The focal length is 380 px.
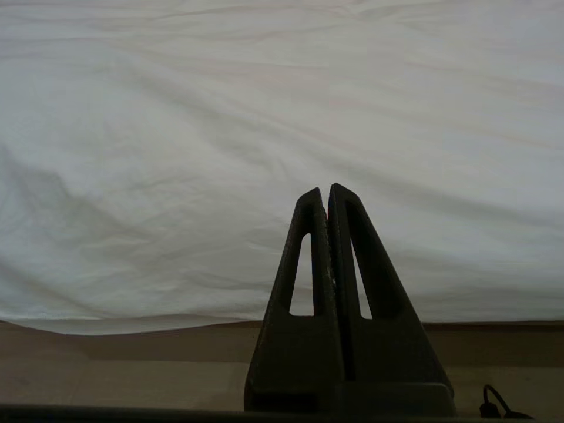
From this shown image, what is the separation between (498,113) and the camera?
0.384 m

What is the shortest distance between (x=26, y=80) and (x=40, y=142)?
0.078 metres

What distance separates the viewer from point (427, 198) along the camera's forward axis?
35.1 cm

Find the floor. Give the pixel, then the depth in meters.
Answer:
(91,370), 0.793 meters

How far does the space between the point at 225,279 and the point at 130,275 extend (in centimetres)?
10.5

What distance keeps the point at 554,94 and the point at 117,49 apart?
0.477 meters

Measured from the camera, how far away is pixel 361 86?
0.406m

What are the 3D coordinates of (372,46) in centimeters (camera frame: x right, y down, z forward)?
(10.9, -19.7, 45.6)

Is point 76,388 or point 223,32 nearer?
point 223,32

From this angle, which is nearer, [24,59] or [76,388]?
[24,59]

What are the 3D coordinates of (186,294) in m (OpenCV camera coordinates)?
(-0.105, 0.092, 0.428)

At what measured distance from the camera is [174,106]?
382mm

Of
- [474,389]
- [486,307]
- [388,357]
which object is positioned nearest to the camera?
[388,357]

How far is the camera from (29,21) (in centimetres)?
51.2

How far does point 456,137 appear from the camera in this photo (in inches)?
14.50

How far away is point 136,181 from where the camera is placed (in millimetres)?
367

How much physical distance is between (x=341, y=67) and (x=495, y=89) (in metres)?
0.167

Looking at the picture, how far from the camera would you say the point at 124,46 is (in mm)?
438
